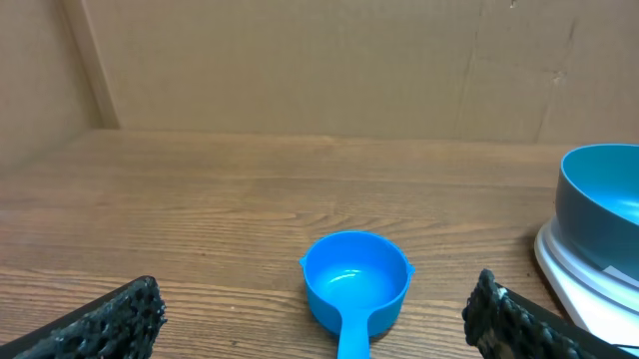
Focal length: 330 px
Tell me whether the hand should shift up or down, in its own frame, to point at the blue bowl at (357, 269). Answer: Down.
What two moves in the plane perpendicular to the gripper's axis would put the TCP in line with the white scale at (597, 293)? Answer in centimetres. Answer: 23.0cm to the right; 12.9cm down.
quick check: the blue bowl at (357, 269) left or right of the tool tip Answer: Right.
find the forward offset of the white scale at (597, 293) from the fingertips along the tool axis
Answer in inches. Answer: Around 5.0in.
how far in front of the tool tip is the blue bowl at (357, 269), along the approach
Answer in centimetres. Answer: Around 16.9cm.
